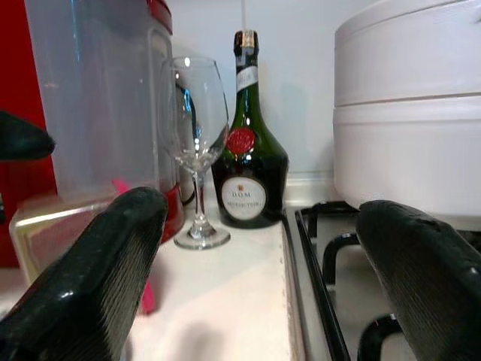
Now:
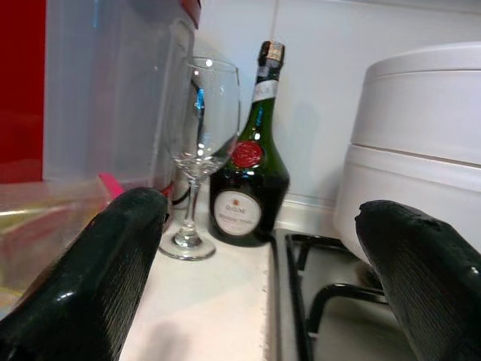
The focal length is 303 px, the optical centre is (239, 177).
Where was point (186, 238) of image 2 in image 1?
[201, 230]
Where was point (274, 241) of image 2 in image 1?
[285, 219]
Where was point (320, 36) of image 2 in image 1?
[289, 17]
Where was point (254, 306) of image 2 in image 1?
[274, 275]
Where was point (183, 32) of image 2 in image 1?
[159, 40]
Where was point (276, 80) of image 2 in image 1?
[255, 65]
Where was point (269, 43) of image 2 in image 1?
[241, 32]
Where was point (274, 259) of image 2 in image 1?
[287, 233]
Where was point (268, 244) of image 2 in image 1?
[280, 222]
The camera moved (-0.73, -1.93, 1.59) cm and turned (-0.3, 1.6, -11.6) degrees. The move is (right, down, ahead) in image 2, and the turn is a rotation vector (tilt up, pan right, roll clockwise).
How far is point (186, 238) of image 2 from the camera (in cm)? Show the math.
Match in image 1: (201, 230)
Lens distortion: small
Without the rotation = (201, 230) rotated by (0.3, -1.6, 11.6) degrees = (183, 219)
Parallax in y = 219 - 238 = -19 px
Pixels from centre = 219 - 177 = 42 px
Depth = (focal length * move down - pixels from centre * move ahead) / parallax = (303 * (-1.93) - 42 * 1.59) / (-19) = (-584.79 - 66.78) / (-19) = -651.57 / (-19) = 34.3 cm
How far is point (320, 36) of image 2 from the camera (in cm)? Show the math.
Match in image 1: (289, 17)
Lens distortion: small
Without the rotation = (289, 17) rotated by (0.3, -1.6, 11.6) degrees = (312, 28)
Parallax in x = 312 - 320 = -8 px, too small to triangulate
Estimated depth: about 43.8 cm
